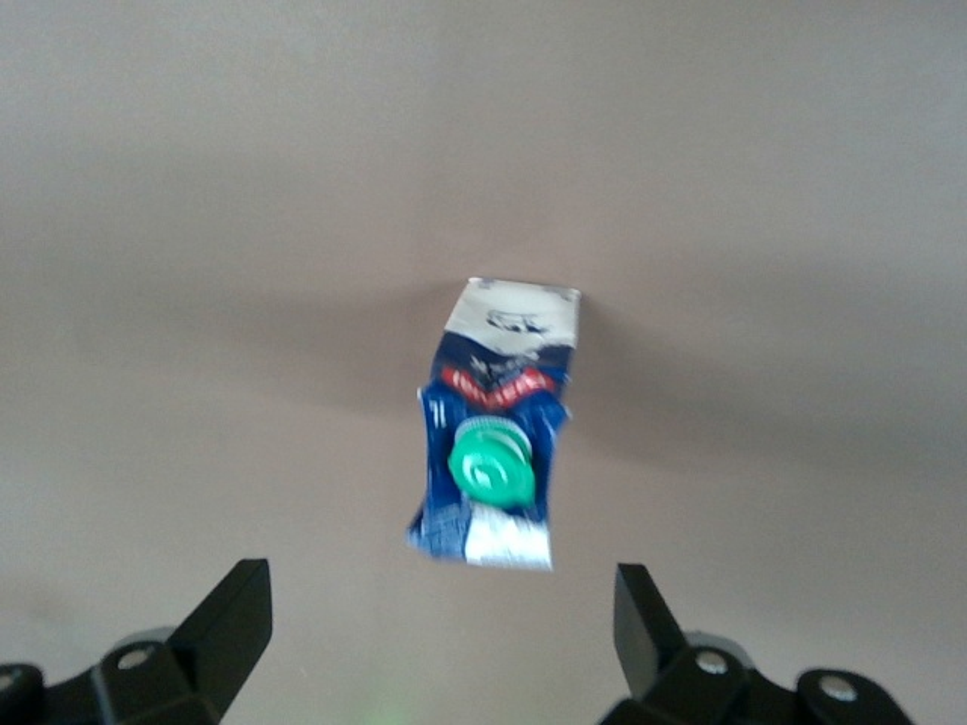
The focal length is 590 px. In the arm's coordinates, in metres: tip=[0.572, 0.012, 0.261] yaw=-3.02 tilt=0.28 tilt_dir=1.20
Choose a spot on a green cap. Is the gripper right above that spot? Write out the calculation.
Green cap: pixel (488, 461)
Where the gripper would land: (479, 462)
Offset right in the picture: about 0.003 m
Offset up in the picture: about 0.001 m
Picture right, in the arm's axes = (cos(yaw), sin(yaw)) = (cos(-3.02), sin(-3.02)) = (-0.993, -0.121)
Picture up, in the arm's axes = (-sin(yaw), cos(yaw)) = (0.121, -0.993)
Move = offset right * picture right + offset up * picture up = 0.003 * (-0.993, -0.121) + 0.001 * (0.121, -0.993) = (-0.003, -0.001) m
Goal = tip + move = (0.572, 0.012) + (-0.003, -0.001) = (0.569, 0.011) m
Length of the move = sqrt((-0.003)^2 + (-0.001)^2) = 0.003 m
Lined up (within 0.02 m)? 0.003 < 0.02, so yes
